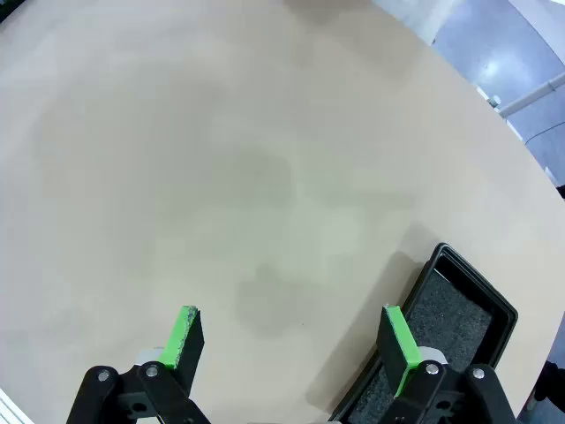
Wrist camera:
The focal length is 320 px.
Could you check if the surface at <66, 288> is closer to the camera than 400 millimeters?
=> Yes
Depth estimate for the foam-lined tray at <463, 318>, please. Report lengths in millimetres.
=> Roughly 262 millimeters
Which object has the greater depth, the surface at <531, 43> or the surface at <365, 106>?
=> The surface at <531, 43>
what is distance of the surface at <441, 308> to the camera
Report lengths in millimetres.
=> Roughly 259 millimeters
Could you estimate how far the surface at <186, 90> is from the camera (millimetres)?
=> Roughly 265 millimeters
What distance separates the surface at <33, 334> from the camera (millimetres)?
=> Roughly 210 millimeters
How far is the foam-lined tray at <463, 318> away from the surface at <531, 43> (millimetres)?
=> Roughly 2384 millimeters
